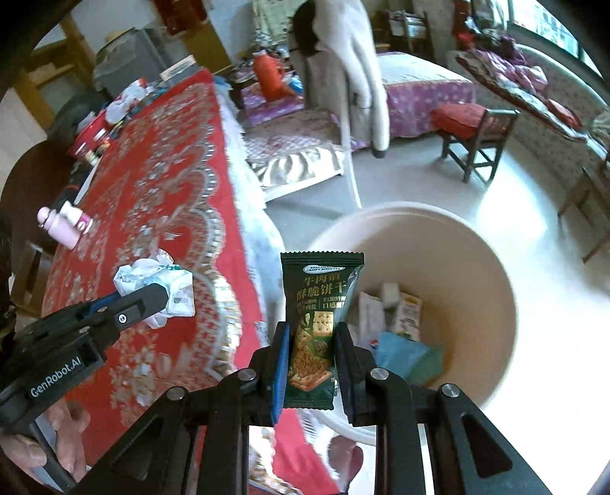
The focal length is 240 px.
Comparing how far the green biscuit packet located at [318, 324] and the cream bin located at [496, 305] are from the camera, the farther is the cream bin.
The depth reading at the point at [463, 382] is 233 millimeters.
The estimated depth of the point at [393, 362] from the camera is 318 millimeters.
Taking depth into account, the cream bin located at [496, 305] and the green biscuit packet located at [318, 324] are 231 millimeters apart.
